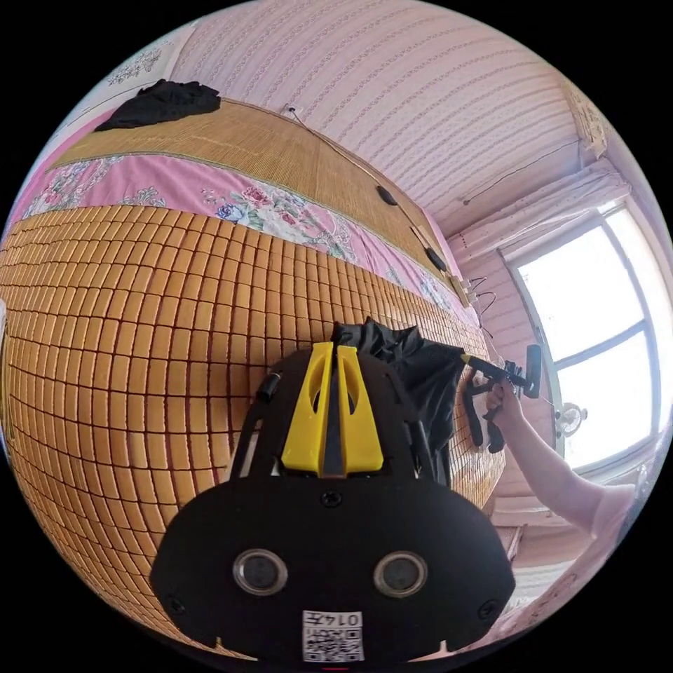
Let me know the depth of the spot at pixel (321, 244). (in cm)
45.6 centimetres
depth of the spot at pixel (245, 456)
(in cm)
6.0 centimetres
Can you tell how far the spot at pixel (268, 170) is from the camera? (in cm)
44.0 centimetres
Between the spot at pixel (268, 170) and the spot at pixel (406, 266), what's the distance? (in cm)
60.9 centimetres
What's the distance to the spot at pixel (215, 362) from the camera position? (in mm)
237 millimetres
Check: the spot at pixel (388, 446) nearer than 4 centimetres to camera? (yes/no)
no
